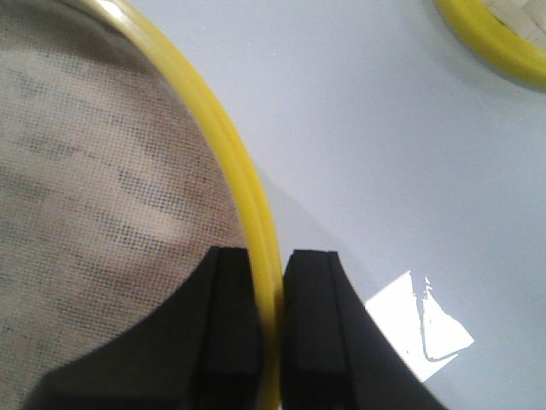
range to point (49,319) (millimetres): 155
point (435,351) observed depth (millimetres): 253
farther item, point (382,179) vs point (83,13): point (382,179)
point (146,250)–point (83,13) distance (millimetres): 91
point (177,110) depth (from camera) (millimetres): 162
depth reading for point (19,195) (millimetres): 163
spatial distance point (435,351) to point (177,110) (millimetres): 207
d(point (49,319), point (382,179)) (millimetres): 199
